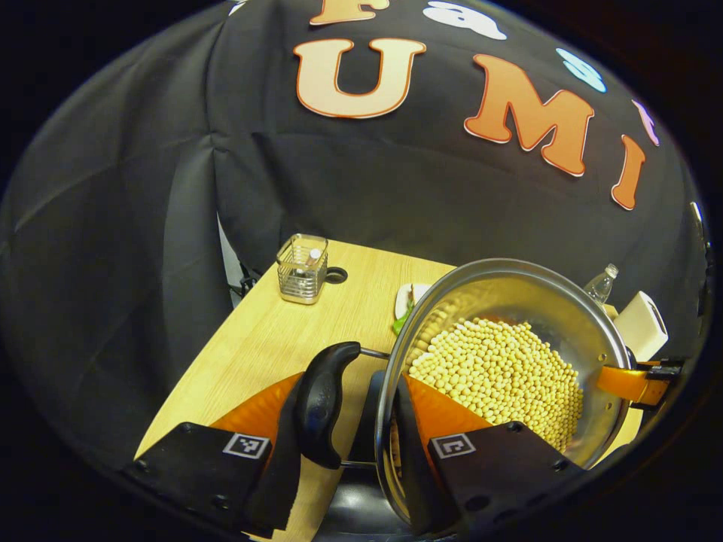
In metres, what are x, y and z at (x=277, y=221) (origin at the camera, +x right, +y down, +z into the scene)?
(-0.259, -0.175, 0.701)

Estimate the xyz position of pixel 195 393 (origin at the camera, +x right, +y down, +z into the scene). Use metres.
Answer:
(-0.264, 0.224, 0.271)

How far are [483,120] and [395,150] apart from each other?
9.42 inches

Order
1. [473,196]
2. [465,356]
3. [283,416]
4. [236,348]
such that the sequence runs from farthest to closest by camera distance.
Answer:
[473,196] → [236,348] → [465,356] → [283,416]

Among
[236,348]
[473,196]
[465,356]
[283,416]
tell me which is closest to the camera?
[283,416]

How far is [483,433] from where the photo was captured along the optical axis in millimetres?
63

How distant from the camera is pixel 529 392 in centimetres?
16.4

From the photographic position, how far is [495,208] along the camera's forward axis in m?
0.535

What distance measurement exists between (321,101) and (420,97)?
0.236 meters

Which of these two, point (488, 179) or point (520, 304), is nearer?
point (520, 304)

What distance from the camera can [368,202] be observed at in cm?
60.4

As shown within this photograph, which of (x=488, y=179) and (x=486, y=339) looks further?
(x=488, y=179)

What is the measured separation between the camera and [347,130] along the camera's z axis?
493mm

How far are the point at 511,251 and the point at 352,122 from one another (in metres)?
0.575

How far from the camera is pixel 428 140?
472 millimetres

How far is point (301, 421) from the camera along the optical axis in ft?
0.309

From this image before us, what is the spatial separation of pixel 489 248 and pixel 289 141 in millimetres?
636

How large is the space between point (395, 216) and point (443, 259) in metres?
0.197

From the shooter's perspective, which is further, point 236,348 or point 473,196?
point 473,196

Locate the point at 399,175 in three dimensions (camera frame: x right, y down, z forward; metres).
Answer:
(0.096, -0.264, 0.543)

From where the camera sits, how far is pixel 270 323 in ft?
1.394

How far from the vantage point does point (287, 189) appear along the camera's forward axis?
63.1 centimetres

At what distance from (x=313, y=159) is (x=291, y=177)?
93 millimetres
